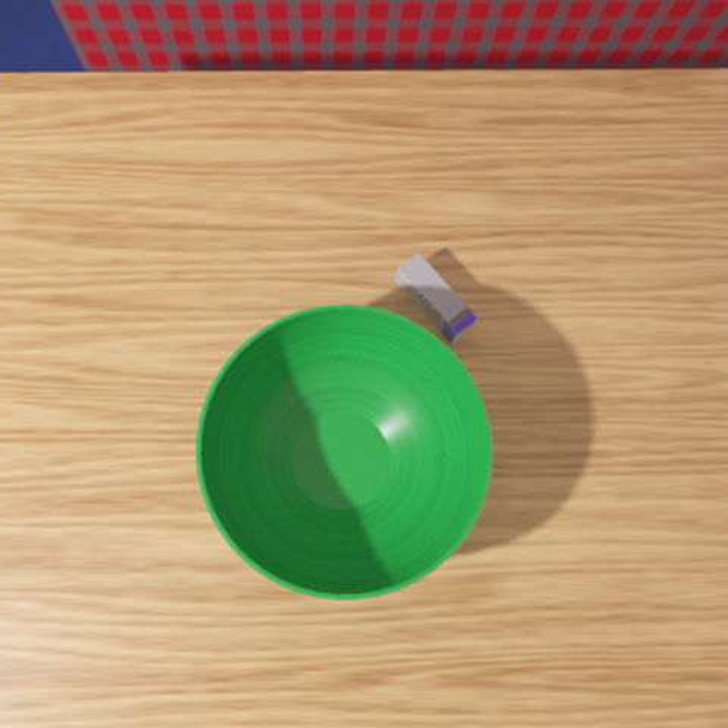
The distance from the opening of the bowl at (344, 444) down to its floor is 7.4 centimetres.
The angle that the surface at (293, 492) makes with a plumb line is 59 deg.
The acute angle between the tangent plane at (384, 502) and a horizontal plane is 32 deg.
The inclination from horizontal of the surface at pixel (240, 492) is 50 deg.
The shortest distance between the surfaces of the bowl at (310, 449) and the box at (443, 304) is 4.3 centimetres.
